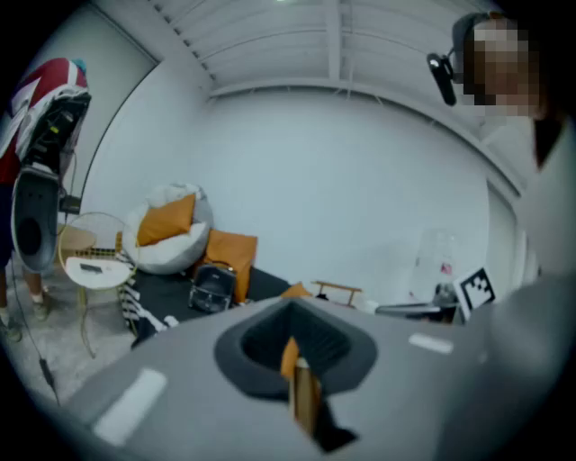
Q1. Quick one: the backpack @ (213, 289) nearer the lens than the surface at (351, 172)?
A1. Yes.

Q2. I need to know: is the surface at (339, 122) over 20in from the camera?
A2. Yes.

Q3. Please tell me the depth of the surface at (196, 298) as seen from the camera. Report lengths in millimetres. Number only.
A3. 662

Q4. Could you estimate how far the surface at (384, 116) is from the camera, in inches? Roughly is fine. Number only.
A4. 40

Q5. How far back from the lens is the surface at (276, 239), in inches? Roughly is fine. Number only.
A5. 42

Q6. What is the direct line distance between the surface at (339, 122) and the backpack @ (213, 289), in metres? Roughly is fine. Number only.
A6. 1.79

